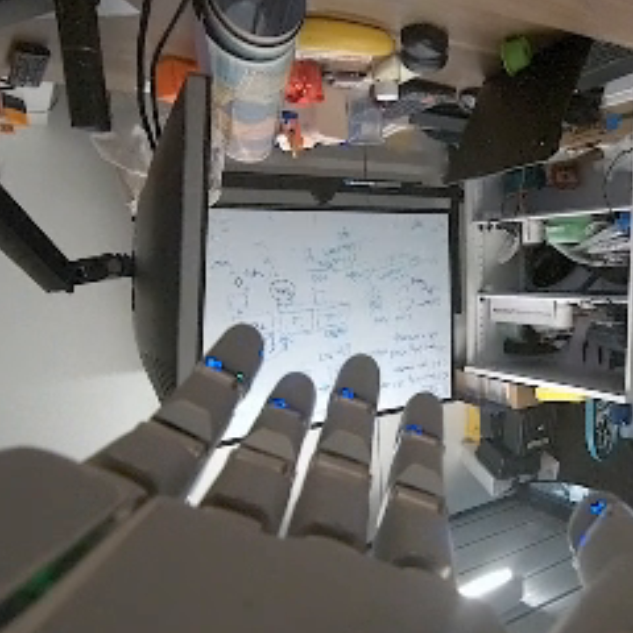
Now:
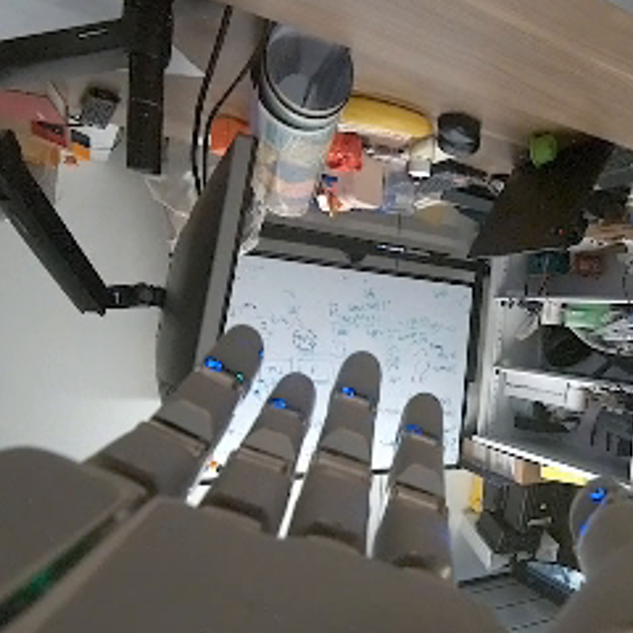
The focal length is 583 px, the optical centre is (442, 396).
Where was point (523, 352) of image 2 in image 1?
[506, 275]
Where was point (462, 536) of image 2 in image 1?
[463, 466]
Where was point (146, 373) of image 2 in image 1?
[127, 348]
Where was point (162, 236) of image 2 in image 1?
[119, 199]
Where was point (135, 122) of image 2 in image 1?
[73, 75]
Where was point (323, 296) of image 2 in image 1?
[296, 243]
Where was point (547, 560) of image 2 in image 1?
[548, 479]
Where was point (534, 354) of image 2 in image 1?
[517, 276]
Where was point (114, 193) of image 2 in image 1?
[61, 159]
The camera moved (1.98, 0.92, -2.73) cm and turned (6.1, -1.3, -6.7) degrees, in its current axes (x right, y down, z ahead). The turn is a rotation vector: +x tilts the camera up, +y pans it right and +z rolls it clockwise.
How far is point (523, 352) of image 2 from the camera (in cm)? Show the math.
Match in image 1: (506, 275)
Lens distortion: small, but non-square pixels can throw off triangulation
Depth ≈ 276.2 cm
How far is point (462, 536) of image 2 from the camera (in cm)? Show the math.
Match in image 1: (463, 466)
Lens distortion: small, but non-square pixels can throw off triangulation
Depth ≈ 300.1 cm
